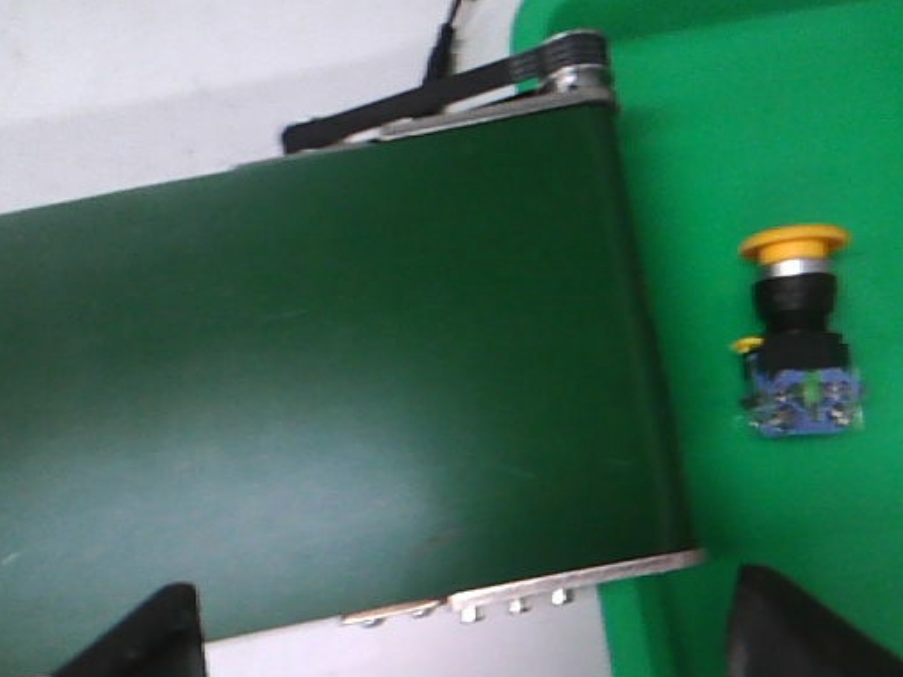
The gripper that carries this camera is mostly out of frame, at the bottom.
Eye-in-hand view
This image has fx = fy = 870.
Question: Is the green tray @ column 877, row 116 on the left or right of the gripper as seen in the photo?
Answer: right

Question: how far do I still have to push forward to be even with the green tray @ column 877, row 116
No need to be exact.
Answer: 28 cm

